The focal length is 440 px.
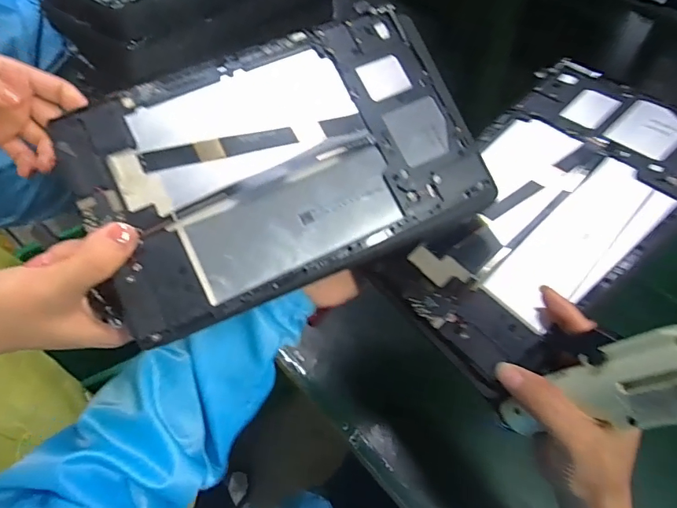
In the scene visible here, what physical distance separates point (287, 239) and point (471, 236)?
149 mm

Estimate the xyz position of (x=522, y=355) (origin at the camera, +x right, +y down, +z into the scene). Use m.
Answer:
(0.121, 0.067, 0.291)

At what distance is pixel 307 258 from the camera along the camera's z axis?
0.27 metres

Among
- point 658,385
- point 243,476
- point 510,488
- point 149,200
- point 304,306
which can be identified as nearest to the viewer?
point 658,385

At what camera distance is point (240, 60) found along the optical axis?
29.2 centimetres

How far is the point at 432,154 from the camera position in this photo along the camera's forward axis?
0.30m

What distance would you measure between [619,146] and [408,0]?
1.29 metres

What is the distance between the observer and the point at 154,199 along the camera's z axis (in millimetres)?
268

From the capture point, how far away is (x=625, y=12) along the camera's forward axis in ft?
3.01

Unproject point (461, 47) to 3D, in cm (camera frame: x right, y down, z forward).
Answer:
(34.7, -58.4, 125.5)

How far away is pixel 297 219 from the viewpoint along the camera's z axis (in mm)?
278

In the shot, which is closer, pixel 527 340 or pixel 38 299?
pixel 38 299

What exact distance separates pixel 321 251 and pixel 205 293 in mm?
73

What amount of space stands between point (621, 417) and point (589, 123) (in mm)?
219

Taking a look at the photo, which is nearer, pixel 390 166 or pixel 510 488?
pixel 390 166

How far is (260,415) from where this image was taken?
3.350 feet

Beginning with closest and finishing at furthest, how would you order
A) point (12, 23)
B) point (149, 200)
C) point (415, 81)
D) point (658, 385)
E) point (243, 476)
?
point (658, 385), point (149, 200), point (415, 81), point (12, 23), point (243, 476)

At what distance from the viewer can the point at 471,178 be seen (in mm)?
296

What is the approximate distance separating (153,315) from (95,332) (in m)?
0.05

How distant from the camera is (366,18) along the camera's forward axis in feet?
1.04

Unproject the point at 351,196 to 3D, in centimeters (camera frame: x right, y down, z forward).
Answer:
(0.9, -3.7, 28.6)

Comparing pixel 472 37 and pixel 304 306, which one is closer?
pixel 304 306

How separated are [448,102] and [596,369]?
0.19 metres
